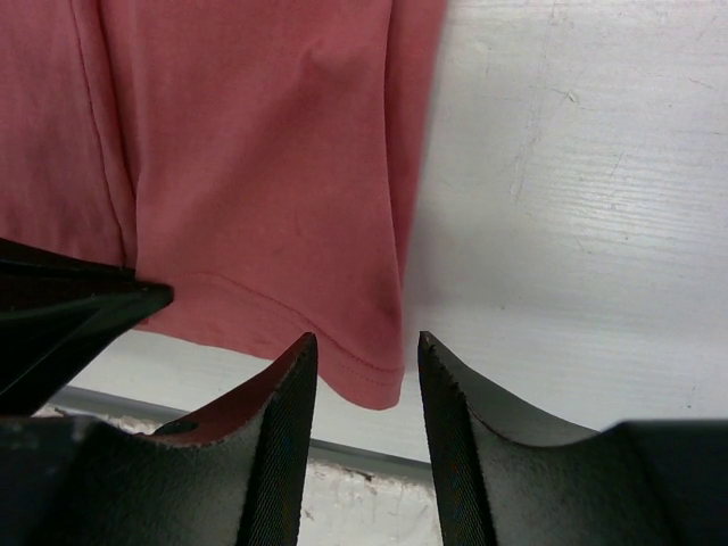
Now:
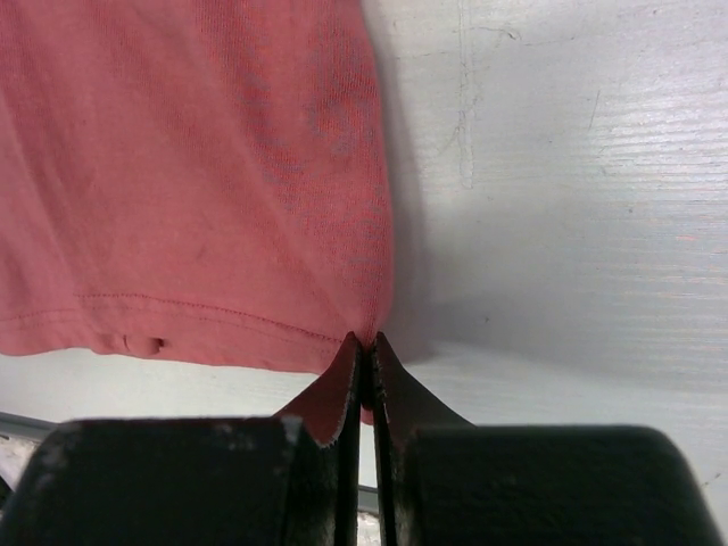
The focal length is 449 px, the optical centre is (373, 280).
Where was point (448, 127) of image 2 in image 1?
[509, 156]
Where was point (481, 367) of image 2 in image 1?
[488, 346]
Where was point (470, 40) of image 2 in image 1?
[541, 96]
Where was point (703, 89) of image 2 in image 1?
[690, 163]
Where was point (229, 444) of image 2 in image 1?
on the gripper
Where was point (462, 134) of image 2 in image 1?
[518, 163]
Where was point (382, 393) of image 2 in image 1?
on the gripper
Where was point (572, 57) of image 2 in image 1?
[611, 124]
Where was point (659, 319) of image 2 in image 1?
[629, 319]
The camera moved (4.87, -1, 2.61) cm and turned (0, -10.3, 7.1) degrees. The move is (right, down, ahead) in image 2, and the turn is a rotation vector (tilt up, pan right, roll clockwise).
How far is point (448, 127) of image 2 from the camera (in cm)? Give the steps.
In image 1: (509, 156)
Lens distortion: small
Corrected for the turn = (509, 156) rotated by (0, 10.3, -7.1) degrees = (585, 125)
Shift in x = 585 - 448 = 137 px
Pixels from centre = 585 - 373 = 212 px
Depth = (focal length * move right - pixels from centre * move ahead) / shift = (449 * 4.87 - 212 * 2.61) / 137 = (2186.63 - 553.32) / 137 = 1633.31 / 137 = 11.9 cm
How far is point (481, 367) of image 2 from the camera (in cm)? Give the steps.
In image 1: (488, 346)
Lens distortion: small
Corrected for the turn = (488, 346) rotated by (0, 10.3, -7.1) degrees = (587, 330)
Shift in x = 587 - 481 = 106 px
Pixels from centre = 587 - 373 = 214 px
Depth = (focal length * move right - pixels from centre * move ahead) / shift = (449 * 4.87 - 214 * 2.61) / 106 = (2186.63 - 558.54) / 106 = 1628.09 / 106 = 15.4 cm
